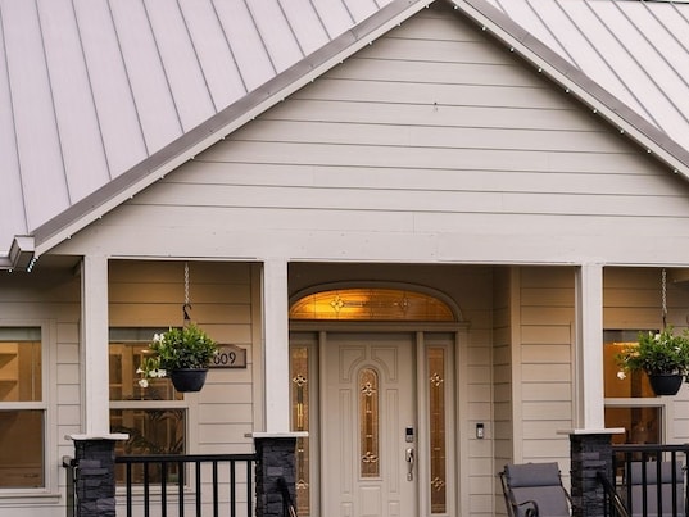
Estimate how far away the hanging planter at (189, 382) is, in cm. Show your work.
Edges: (170, 380), (206, 380)
True span ≈ 27.3 cm
Span in pixels = 206 - 170 = 36 px
Focal length ≈ 1480 px
Depth = focal length · true span / span in pixels = 1480 · 27.3 / 36 = 1122.3 cm
